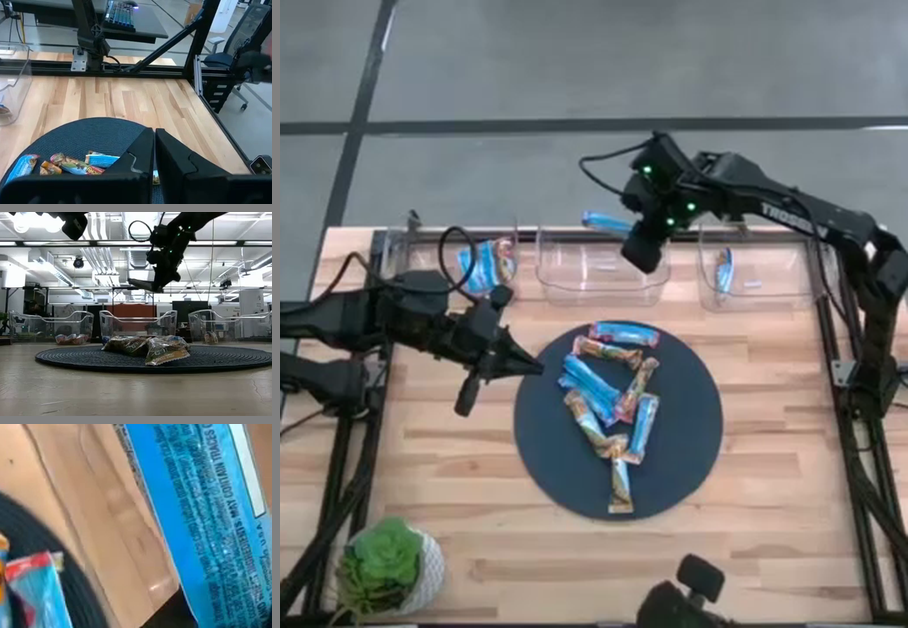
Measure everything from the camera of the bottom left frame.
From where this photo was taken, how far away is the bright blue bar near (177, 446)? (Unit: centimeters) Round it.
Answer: 7
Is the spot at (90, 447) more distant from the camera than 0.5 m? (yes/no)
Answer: no
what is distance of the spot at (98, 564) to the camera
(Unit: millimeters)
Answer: 299
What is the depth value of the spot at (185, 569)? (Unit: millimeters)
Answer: 78
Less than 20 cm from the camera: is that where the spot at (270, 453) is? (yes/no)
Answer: no
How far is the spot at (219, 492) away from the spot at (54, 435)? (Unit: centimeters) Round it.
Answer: 27
